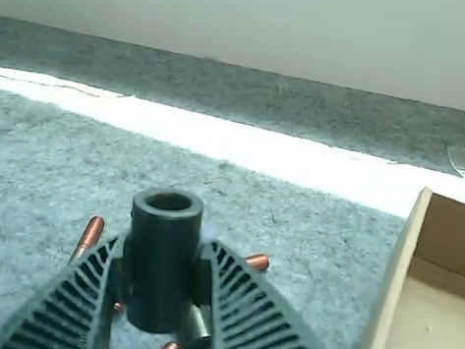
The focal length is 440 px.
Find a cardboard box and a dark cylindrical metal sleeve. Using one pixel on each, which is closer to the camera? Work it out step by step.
Cardboard box: at (425, 338), depth ≈ 22.9 cm
Dark cylindrical metal sleeve: at (163, 237), depth ≈ 11.5 cm
Depths: 11.5 < 22.9
Closer to the camera: dark cylindrical metal sleeve
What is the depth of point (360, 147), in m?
0.365
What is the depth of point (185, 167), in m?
0.339
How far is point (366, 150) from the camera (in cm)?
36.2
